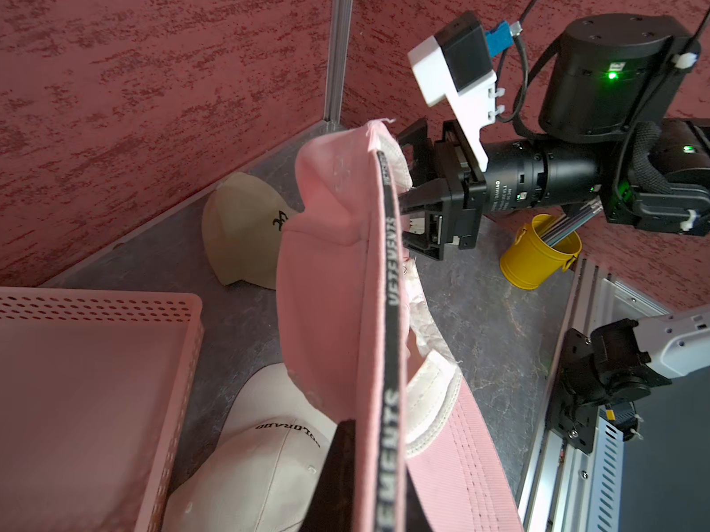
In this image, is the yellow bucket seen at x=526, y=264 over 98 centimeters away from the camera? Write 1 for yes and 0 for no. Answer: 0
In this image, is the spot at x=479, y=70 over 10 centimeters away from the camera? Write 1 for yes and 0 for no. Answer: 1
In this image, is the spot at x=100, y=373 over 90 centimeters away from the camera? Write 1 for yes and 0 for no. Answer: 0
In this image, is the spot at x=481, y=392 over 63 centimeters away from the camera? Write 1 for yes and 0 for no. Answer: 0
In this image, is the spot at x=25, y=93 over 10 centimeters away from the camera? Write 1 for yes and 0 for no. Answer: 1
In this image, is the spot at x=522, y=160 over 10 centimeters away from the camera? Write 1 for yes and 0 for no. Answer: 1
